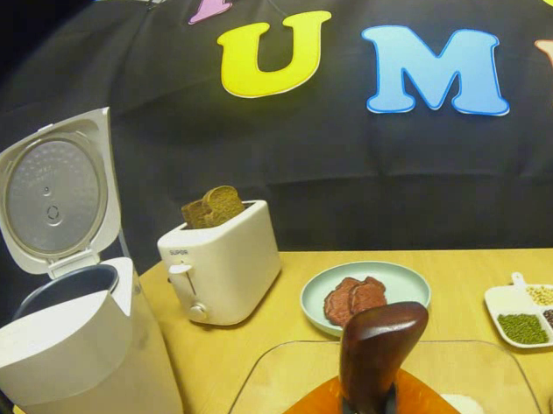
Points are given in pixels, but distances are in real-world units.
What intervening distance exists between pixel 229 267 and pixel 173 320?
0.620ft

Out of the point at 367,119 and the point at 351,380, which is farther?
the point at 367,119

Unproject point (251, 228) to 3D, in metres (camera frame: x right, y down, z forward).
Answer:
(-0.040, 0.037, 0.439)

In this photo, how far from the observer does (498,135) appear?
47.4 cm

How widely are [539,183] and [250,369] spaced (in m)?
0.732

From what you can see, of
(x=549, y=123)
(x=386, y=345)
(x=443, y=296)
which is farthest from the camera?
(x=549, y=123)

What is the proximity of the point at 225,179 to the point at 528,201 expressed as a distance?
77.4cm

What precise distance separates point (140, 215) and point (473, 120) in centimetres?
100.2

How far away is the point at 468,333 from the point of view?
0.258 metres

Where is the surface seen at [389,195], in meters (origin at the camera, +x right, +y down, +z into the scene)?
(0.253, -0.034, 0.605)

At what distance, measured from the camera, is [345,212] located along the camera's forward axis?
0.657 metres

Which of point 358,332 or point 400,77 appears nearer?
point 358,332

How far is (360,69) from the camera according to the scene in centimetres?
57.3

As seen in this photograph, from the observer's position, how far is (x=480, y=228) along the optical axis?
530 mm

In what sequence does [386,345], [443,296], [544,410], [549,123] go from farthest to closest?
[549,123] → [443,296] → [544,410] → [386,345]

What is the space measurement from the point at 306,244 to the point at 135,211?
61.0 cm

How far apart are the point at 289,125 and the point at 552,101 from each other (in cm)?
65.9

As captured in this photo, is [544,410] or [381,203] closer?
[544,410]

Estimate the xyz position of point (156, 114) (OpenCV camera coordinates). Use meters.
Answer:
(-0.401, -0.338, 0.790)

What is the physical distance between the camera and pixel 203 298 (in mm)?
379

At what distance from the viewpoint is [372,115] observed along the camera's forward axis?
0.585 meters

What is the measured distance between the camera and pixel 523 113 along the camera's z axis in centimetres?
43.4

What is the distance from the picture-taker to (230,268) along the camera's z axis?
0.380 m
